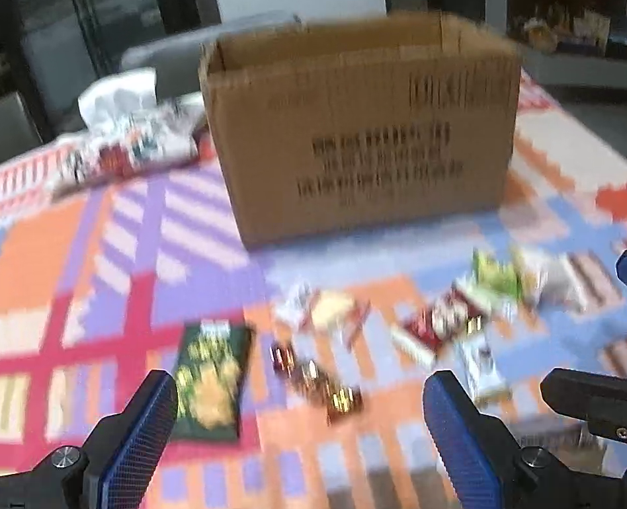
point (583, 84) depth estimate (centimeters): 197.0
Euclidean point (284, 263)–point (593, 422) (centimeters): 26.1
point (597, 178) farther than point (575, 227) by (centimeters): 5.0
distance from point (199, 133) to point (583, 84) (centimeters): 251.6
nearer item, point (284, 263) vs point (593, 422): point (593, 422)
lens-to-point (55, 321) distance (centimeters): 30.7
